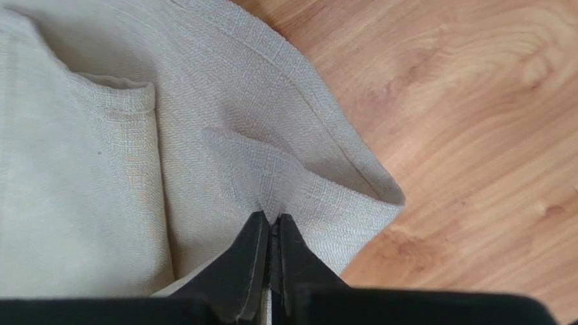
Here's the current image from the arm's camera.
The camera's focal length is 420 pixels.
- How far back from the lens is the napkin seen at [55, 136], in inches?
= 8.5
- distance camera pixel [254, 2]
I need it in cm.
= 20.2
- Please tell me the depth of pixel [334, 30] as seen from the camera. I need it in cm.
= 20.7
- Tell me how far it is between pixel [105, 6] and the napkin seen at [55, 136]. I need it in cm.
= 7.4
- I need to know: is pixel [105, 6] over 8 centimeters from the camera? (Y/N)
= Y
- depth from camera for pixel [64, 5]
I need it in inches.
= 7.7
